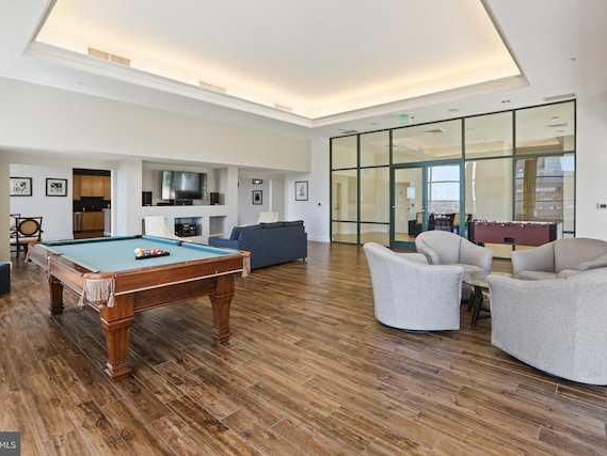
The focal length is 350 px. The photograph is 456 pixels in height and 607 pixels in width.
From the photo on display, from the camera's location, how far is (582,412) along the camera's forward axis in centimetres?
220

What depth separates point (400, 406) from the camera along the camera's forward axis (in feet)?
7.27

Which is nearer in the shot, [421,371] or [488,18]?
[421,371]

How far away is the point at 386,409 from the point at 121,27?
5506mm

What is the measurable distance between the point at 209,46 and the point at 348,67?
8.08 feet

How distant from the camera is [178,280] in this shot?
102 inches

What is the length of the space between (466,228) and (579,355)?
6094mm

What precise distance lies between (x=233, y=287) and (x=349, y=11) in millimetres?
3676

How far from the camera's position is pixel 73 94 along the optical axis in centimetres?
602

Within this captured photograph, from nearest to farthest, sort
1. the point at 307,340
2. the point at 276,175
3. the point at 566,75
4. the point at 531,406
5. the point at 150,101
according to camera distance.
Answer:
the point at 531,406, the point at 307,340, the point at 566,75, the point at 150,101, the point at 276,175

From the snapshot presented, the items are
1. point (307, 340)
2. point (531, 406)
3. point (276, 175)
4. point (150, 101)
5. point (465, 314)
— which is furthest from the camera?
point (276, 175)

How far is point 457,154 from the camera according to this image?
8.35m

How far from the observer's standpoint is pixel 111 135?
21.5ft

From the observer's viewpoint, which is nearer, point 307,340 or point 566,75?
point 307,340

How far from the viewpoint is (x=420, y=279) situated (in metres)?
3.27

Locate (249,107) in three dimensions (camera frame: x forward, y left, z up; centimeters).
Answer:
(741, 116, 254)

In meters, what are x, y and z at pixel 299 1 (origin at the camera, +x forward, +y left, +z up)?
(4.17, 0.06, 2.67)

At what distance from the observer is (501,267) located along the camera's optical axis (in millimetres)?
6635

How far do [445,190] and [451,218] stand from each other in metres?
0.69

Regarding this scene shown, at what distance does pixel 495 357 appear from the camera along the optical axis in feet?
9.64

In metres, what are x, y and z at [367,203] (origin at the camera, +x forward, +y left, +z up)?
(10.18, -1.81, 0.70)

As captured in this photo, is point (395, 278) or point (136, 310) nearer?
point (136, 310)

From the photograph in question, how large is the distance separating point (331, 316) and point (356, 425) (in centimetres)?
187
